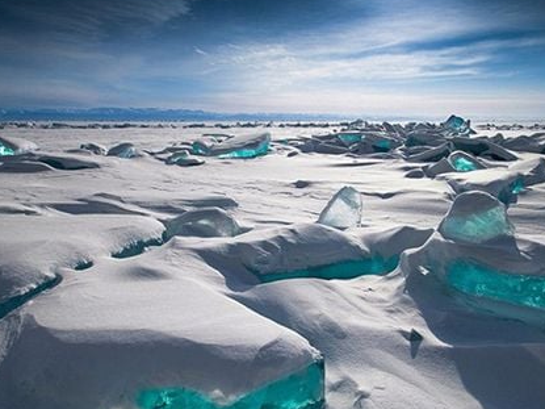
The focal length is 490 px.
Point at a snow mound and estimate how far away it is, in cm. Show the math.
Pixel: (145, 343)
Opposite edges: (13, 349), (305, 341)
Size in the image = √((305 - 13)² + (349 - 341)²) = 292 px
True size ≈ 101.5 cm
Distance = focal length × true size / size in the image = 490 × 101.5 / 292 = 170.3 cm
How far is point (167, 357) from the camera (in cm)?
164.5
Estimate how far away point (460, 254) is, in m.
2.641
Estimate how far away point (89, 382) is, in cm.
164.4
